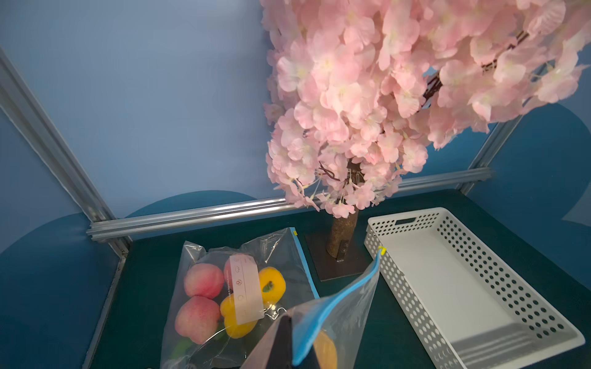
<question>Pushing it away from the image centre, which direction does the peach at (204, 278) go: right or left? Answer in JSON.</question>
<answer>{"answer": "left"}</answer>
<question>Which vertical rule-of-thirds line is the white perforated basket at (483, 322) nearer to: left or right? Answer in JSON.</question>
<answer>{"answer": "right"}</answer>
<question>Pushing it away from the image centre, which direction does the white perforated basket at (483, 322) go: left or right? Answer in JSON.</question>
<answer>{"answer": "right"}</answer>
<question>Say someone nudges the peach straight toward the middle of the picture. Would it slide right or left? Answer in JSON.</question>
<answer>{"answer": "right"}</answer>
